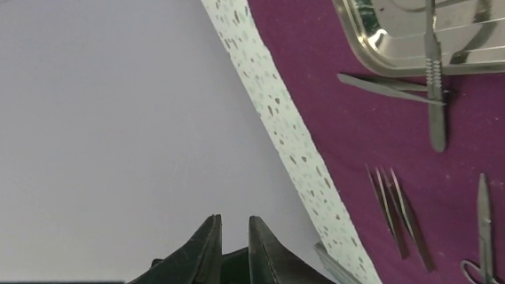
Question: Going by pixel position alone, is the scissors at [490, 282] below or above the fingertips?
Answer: Below.

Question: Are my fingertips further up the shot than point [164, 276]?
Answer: Yep.

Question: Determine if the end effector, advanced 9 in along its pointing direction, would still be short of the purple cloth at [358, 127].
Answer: Nope

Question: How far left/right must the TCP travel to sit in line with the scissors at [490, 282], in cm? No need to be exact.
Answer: 3 cm right.

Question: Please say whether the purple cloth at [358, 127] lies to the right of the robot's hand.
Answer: Yep

